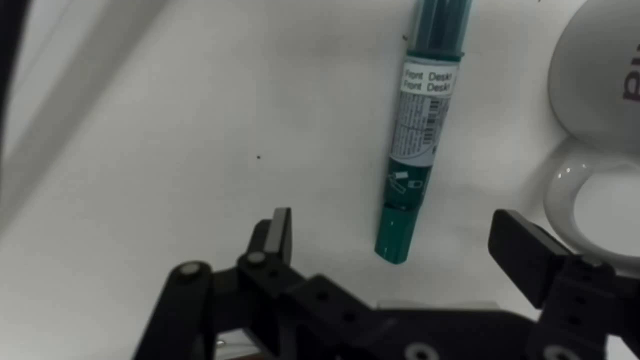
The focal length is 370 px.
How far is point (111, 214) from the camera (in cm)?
20.9
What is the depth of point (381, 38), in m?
0.171
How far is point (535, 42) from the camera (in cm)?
17.0
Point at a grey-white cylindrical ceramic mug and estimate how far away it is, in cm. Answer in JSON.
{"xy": [599, 90], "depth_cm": 14.4}
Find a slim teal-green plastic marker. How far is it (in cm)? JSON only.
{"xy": [418, 130], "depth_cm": 16.6}
